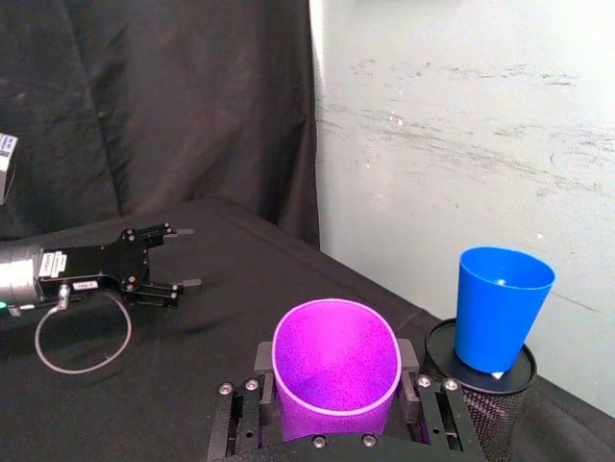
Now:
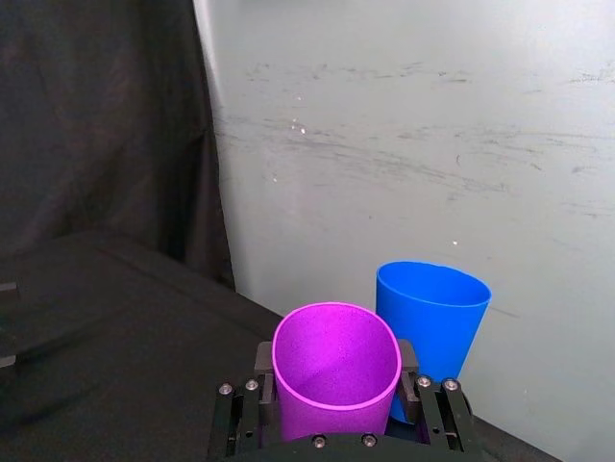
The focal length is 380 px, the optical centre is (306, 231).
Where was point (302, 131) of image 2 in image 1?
[399, 122]
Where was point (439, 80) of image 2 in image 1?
[542, 82]
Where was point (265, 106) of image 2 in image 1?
[366, 97]
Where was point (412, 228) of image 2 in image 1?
[498, 219]
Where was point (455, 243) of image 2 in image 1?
[539, 235]
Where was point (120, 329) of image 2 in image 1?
[245, 277]
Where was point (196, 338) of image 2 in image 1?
[306, 290]
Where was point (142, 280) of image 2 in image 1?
[257, 242]
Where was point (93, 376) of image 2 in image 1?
[230, 308]
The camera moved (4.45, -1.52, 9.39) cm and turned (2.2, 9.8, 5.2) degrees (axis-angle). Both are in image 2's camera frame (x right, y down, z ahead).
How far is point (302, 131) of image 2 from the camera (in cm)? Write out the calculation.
Match in image 1: (399, 122)
Lens distortion: small
Corrected for the turn = (399, 122) rotated by (-2.2, -9.8, -5.2) degrees = (323, 135)
Disparity in x = 323 - 302 = 21 px
Pixels from centre = 323 - 306 = 17 px
Depth = (focal length * move right - pixels from centre * move ahead) / disparity = (380 * 4.45 - 17 * 9.39) / 21 = (1691 - 159.63) / 21 = 1531.37 / 21 = 72.9 cm
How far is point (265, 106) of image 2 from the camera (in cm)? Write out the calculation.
Match in image 1: (366, 97)
Lens distortion: small
Corrected for the turn = (366, 97) rotated by (-2.2, -9.8, -5.2) degrees = (289, 113)
Disparity in x = 289 - 265 = 24 px
Pixels from centre = 289 - 306 = -17 px
Depth = (focal length * move right - pixels from centre * move ahead) / disparity = (380 * 4.45 - (-17) * 9.39) / 24 = (1691 - (-159.63)) / 24 = 1850.63 / 24 = 77.1 cm
